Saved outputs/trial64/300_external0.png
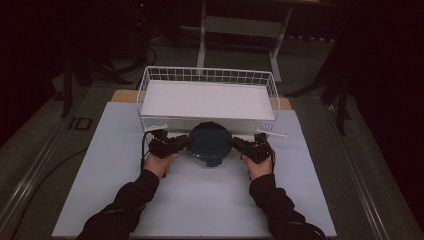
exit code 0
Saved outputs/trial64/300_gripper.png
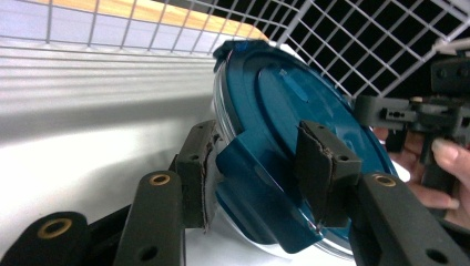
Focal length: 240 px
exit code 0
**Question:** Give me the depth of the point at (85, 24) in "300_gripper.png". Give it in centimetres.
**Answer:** around 20.0 cm

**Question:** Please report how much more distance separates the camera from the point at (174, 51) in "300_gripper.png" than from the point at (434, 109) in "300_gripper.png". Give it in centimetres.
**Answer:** around 6.7 cm

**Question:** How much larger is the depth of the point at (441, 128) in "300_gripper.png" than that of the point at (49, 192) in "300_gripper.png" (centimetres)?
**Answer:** around 7.1 cm

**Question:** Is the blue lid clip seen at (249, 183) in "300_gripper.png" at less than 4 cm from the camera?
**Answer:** no

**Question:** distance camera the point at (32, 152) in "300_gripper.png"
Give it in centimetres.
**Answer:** around 11.6 cm

